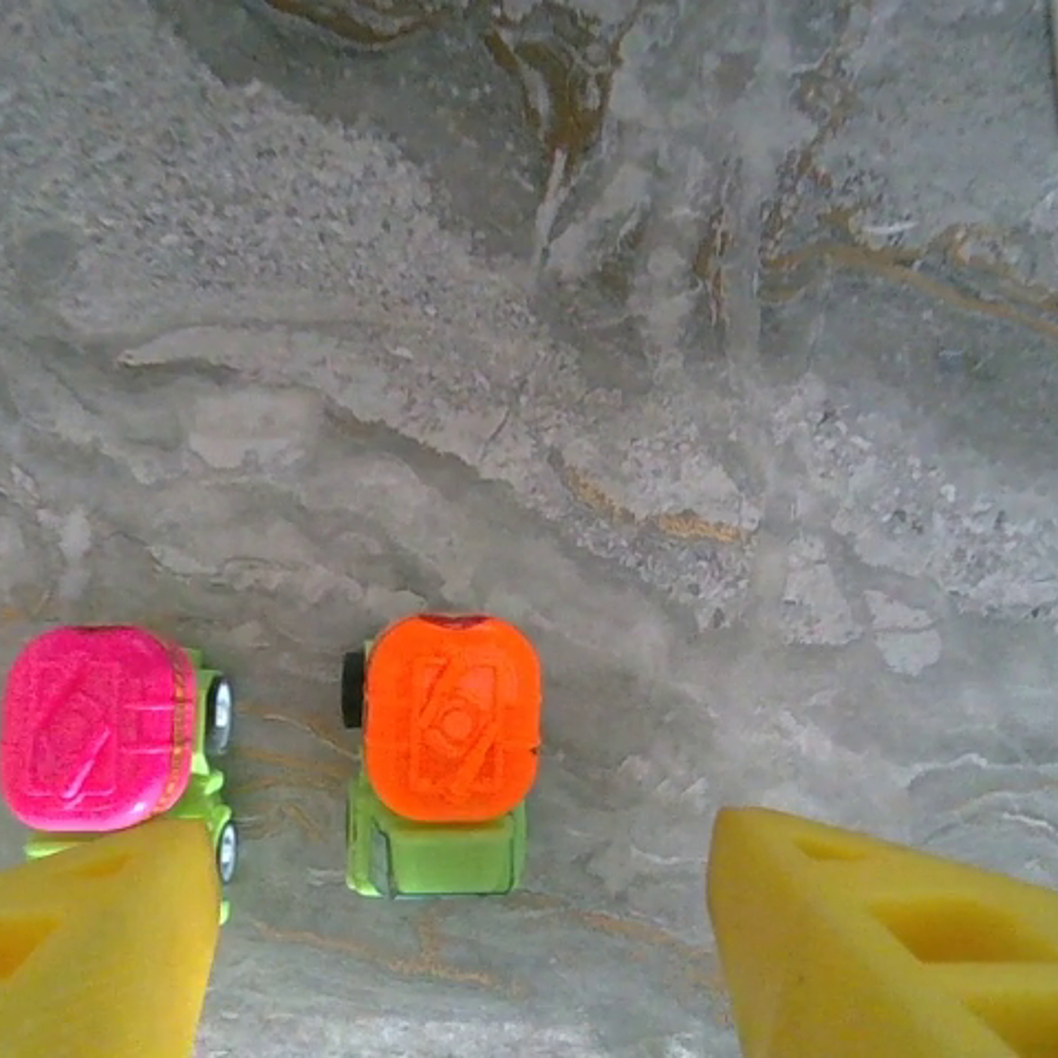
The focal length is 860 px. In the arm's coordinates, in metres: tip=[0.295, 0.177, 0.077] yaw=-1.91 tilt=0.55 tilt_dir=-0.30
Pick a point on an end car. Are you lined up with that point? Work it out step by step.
End car: at (446, 739)
Going straight down, the gripper lands at: (467, 804)
Error right in the image ≈ -0.003 m
Error up in the image ≈ 0.008 m
Image right, in the arm's axes = (cos(yaw), sin(yaw)) = (cos(-1.91), sin(-1.91)) = (-0.333, -0.943)
Image up, in the arm's axes = (-sin(yaw), cos(yaw)) = (0.943, -0.333)
Move = error right · image right + error up · image up = -0.003 · (-0.333, -0.943) + 0.008 · (0.943, -0.333) = (0.009, 0.000) m
Target = tip + move = (0.295, 0.177) + (0.009, 0.000) = (0.304, 0.177) m
Distance to move = √(0.009² + 0.000²) = 0.009 m
Lined up (within 0.02 m)? 0.009 < 0.02, so yes
